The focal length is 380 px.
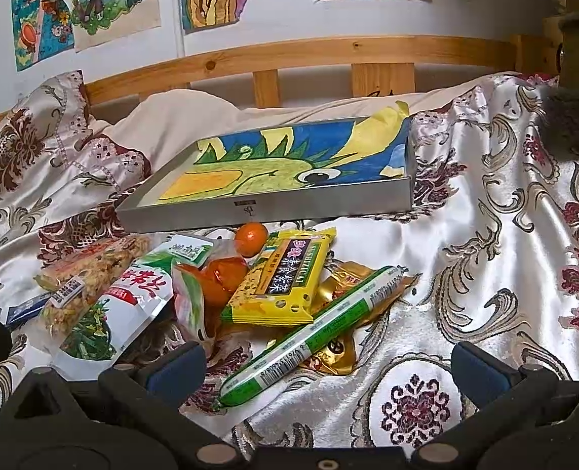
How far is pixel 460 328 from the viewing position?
217mm

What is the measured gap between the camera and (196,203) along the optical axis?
0.405 metres

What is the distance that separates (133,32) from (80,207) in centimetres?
50.3

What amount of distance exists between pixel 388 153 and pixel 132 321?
384 millimetres

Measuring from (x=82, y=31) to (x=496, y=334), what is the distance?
1.024 metres

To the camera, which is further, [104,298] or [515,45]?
[515,45]

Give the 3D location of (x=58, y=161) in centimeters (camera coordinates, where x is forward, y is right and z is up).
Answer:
(57.5, -41.2, 13.3)

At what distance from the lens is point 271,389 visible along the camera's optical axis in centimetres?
20.7

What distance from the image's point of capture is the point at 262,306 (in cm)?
22.8

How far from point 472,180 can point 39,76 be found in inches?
41.95

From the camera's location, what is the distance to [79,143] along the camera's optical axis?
61.4 centimetres

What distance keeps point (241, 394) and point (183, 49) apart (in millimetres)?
770

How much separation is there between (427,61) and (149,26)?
1.988 feet

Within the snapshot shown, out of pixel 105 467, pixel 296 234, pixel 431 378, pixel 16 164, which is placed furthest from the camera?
pixel 16 164

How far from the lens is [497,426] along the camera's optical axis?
0.189 feet

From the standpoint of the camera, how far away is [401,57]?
2.065 feet

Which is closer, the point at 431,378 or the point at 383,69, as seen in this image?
the point at 431,378

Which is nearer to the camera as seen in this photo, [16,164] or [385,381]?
[385,381]

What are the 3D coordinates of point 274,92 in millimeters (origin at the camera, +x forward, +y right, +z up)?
(703, -33, 278)

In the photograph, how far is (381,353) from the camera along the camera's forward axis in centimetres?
21.3

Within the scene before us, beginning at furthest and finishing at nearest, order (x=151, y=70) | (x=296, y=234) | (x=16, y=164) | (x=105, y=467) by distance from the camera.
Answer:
(x=151, y=70) → (x=16, y=164) → (x=296, y=234) → (x=105, y=467)

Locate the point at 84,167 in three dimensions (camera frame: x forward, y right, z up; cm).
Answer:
(55.9, -34.3, 11.5)

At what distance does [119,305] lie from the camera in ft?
0.783
